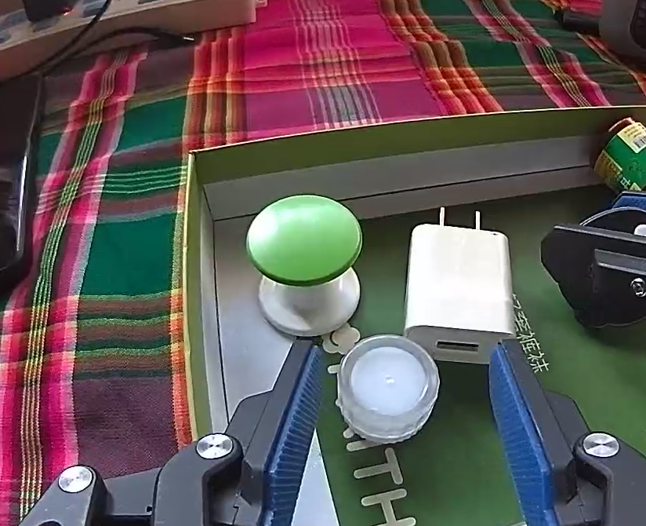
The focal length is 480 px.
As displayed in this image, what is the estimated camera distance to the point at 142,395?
145mm

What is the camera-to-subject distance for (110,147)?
217 mm

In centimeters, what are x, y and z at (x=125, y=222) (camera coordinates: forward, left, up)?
(18.8, 8.2, 1.5)

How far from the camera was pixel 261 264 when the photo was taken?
0.13 m

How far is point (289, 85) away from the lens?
0.798 ft

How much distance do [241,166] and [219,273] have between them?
38 millimetres

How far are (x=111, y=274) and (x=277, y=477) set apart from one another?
12.2 cm

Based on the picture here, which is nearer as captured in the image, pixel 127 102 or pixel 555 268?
pixel 555 268

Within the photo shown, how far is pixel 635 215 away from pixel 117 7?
0.33 metres

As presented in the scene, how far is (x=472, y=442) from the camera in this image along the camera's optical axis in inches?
5.11

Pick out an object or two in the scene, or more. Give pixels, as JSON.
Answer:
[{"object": "box", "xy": [197, 245]}, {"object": "clear jar", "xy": [388, 385]}]

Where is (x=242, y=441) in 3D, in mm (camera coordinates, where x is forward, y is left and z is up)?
(86, 16, -33)

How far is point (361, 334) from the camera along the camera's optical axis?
154 mm

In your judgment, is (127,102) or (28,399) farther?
(127,102)

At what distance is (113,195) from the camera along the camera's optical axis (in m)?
0.20

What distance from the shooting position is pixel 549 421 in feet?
0.27

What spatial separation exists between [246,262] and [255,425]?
0.09m

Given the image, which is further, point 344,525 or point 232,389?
point 232,389
